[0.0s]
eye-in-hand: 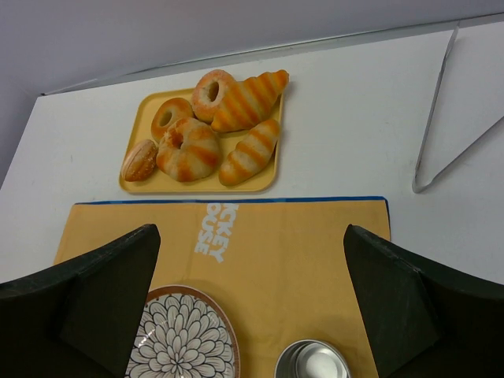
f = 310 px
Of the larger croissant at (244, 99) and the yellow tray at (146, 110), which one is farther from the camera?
the yellow tray
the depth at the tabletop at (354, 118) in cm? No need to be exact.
about 49 centimetres
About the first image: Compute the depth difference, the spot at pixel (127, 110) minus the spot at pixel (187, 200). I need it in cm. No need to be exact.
about 14 centimetres
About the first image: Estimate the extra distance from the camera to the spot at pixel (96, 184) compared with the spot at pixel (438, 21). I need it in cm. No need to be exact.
about 9 centimetres
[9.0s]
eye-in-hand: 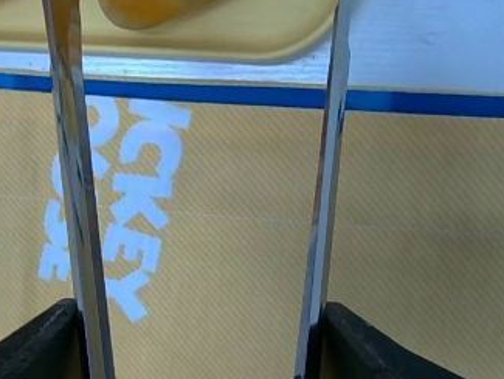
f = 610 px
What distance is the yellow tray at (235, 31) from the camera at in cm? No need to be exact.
about 24 centimetres
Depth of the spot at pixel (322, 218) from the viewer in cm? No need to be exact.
about 24 centimetres
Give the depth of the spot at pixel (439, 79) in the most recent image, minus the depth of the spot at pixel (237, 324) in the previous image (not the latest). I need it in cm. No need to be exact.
-19 centimetres
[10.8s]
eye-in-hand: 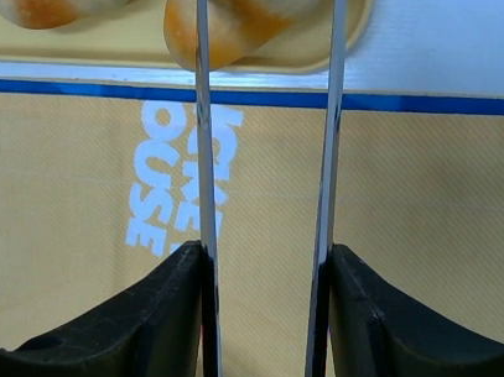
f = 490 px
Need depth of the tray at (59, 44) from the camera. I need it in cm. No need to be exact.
about 26 centimetres
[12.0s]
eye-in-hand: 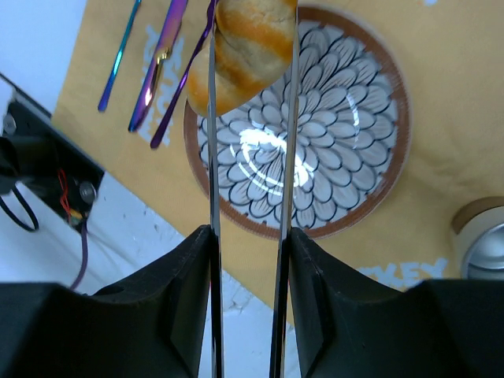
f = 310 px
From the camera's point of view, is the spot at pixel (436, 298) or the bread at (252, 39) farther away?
the bread at (252, 39)
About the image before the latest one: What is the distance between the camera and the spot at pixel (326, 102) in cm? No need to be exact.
about 23 centimetres
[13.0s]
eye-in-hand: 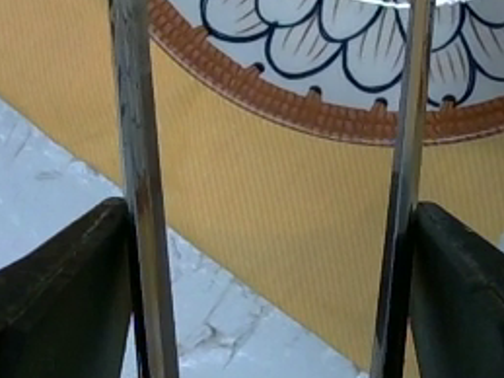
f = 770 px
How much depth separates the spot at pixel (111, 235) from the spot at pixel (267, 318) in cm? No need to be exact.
about 19 centimetres
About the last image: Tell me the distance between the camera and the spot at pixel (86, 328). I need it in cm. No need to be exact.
about 12 centimetres
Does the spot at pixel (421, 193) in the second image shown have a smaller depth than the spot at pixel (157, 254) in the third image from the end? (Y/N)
Y
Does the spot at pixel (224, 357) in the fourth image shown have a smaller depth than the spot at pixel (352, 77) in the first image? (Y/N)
Y
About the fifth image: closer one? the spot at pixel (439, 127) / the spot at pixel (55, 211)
the spot at pixel (439, 127)
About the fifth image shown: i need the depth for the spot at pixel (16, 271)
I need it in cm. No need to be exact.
about 11 centimetres
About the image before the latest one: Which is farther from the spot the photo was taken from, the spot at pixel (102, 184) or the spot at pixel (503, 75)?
the spot at pixel (102, 184)
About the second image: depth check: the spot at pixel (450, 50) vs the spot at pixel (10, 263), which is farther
the spot at pixel (10, 263)
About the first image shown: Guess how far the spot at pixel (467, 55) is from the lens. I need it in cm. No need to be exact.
about 47 centimetres
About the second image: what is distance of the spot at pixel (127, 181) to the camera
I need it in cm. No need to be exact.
about 25 centimetres
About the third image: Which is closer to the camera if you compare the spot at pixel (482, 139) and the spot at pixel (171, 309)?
the spot at pixel (171, 309)
